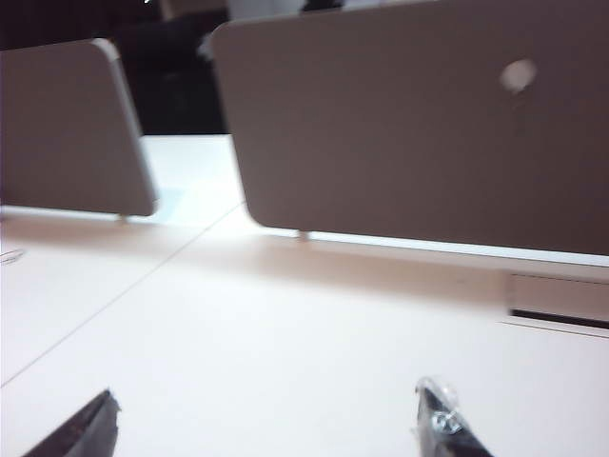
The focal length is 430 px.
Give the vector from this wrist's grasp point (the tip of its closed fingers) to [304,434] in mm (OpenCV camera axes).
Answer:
(4, 149, 294)

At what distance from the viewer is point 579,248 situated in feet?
1.86

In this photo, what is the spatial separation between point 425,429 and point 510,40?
513 millimetres

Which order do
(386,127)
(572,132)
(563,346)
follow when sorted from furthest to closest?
(386,127), (572,132), (563,346)

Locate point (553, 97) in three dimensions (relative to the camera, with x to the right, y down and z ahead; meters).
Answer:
(0.280, -0.149, 0.501)

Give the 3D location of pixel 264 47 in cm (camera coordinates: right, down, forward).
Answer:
(-6.3, -24.7, 59.5)

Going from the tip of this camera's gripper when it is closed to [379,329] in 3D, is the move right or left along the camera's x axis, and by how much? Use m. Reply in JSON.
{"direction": "right", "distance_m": 0.090}

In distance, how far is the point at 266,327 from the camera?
535 mm

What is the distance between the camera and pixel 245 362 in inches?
18.96

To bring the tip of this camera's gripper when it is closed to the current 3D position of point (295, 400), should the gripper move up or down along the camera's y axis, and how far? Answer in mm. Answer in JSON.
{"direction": "down", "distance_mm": 133}

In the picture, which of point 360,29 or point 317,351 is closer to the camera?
point 317,351

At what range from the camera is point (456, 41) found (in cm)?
51.0

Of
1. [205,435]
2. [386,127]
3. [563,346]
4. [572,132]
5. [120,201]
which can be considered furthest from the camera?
[120,201]

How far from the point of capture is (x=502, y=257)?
62.3cm

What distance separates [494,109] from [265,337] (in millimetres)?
390

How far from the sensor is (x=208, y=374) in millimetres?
470

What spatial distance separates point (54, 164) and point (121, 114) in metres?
0.22

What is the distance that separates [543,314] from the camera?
1.651 feet

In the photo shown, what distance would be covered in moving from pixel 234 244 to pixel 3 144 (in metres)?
0.55

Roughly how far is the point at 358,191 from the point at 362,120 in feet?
0.35

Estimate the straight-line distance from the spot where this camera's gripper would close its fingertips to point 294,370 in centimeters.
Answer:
38.4

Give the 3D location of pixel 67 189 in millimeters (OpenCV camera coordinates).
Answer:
(-493, -75, 883)

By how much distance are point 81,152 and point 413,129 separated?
0.62 meters

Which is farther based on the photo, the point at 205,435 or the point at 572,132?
the point at 572,132

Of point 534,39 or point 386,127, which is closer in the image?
point 534,39

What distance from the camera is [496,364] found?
0.44 meters

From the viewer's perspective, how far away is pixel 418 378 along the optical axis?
17.14 inches
